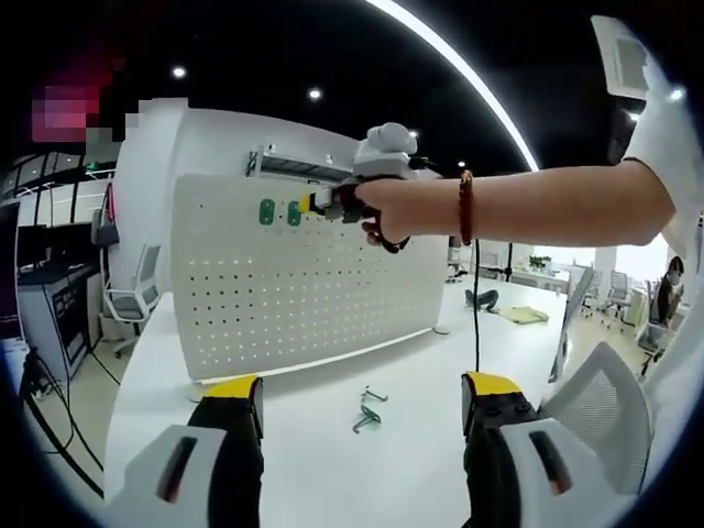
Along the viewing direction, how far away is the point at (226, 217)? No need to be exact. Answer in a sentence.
Judging by eye, the point at (226, 217) is 33 centimetres from the camera.
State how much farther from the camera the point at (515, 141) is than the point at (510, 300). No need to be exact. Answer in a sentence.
The depth offset of the point at (515, 141) relative to the point at (510, 300) is 120 centimetres.
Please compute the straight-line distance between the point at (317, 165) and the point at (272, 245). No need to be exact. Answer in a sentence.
The estimated distance from the point at (272, 245) to the point at (317, 165) is 231 centimetres.
